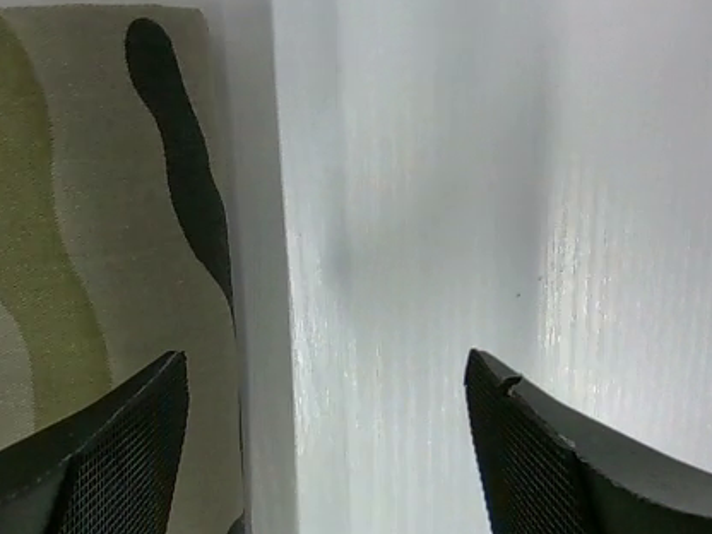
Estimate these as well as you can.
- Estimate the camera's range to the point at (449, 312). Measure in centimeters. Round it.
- 20 cm.
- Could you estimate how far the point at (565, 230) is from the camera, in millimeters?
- About 188 mm.
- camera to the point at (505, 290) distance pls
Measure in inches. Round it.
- I'd say 8 in.
